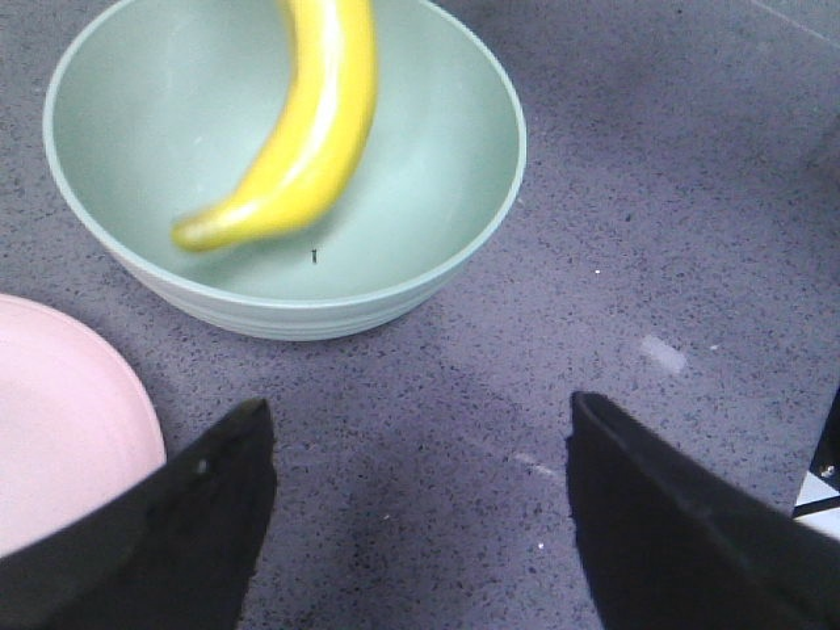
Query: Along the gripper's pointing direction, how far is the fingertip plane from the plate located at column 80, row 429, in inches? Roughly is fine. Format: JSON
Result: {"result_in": 6}
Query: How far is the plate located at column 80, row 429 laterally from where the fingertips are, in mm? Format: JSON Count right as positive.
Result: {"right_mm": -140}
